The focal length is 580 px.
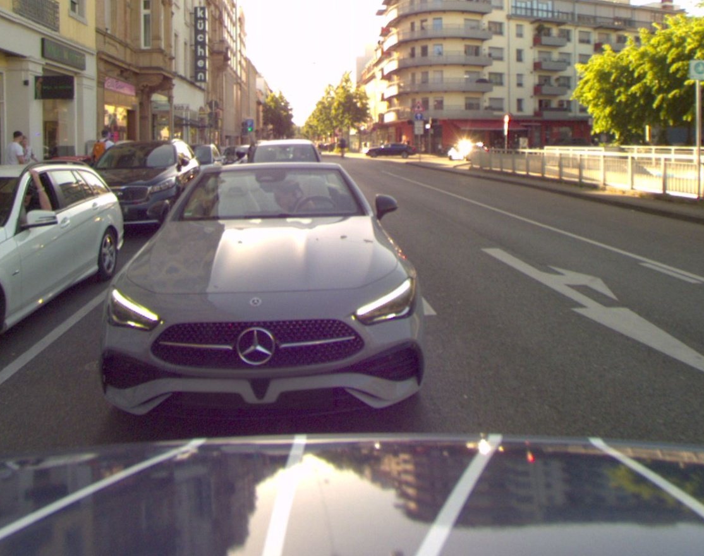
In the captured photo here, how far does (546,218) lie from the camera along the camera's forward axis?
1257cm

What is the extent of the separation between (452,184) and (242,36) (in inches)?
2094

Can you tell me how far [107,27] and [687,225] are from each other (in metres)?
18.5

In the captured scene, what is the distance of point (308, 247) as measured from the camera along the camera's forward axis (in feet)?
12.9

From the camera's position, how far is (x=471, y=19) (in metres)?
58.9

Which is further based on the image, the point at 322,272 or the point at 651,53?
the point at 651,53

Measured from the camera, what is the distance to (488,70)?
200 feet

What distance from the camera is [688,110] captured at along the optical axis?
2951cm

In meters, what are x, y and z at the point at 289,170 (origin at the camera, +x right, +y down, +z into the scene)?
(-1.22, -2.01, 10.75)

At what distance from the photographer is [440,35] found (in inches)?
2237

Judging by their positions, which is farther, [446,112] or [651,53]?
[446,112]

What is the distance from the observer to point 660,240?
1025cm

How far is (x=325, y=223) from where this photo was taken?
5436 mm

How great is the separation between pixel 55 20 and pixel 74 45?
1.30 metres

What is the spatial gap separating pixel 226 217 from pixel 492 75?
206ft

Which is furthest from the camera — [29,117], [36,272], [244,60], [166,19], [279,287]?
[244,60]

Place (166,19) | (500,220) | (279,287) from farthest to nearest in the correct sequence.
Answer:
1. (166,19)
2. (500,220)
3. (279,287)

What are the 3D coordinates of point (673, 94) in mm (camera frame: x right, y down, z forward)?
(15836, -9151, 28794)

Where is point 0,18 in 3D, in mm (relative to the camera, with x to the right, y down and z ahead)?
(-7776, -5579, 11166)

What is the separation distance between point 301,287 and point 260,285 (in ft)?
0.75

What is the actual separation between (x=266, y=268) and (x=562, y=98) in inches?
2817

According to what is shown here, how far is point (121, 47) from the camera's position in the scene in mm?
19617

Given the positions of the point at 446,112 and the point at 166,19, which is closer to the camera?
the point at 166,19
